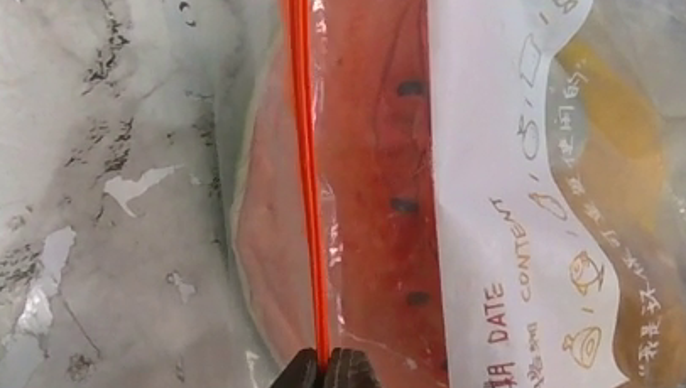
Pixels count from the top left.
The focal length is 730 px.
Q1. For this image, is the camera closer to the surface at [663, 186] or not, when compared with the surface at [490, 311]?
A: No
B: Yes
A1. A

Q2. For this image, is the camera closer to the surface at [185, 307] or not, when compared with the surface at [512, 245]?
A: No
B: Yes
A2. A

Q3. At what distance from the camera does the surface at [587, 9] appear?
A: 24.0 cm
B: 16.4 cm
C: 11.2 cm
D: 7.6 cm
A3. B

